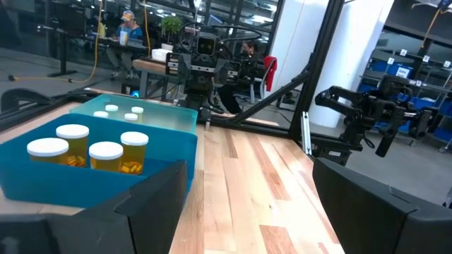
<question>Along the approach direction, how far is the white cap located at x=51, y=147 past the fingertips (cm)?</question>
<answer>18.9 centimeters</answer>
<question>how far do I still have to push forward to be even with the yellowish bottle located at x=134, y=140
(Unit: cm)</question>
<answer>26.5 centimeters</answer>
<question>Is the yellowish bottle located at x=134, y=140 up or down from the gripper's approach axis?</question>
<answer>down</answer>
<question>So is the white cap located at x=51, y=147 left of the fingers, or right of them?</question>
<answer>left</answer>
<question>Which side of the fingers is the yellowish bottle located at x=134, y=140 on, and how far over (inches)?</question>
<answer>left 6.8 inches</answer>
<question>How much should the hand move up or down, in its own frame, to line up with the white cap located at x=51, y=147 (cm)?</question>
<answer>down 7.5 centimeters</answer>
